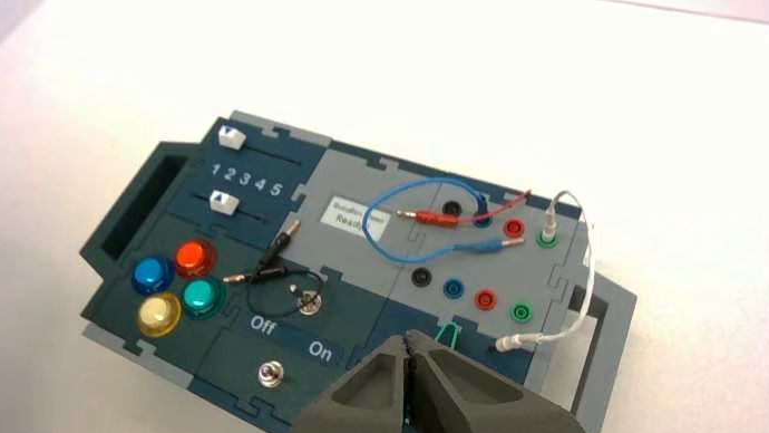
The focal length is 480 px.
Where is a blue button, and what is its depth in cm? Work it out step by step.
Location: (153, 275)
Endpoints: (133, 276), (173, 276)
Span in pixels = 173 - 133 = 40 px
Actual span ≈ 2.9 cm
Depth = focal length · actual span / span in pixels = 480 · 2.9 / 40 = 34.8 cm
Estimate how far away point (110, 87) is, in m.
0.58
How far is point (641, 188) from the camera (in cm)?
41.6
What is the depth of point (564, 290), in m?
0.30
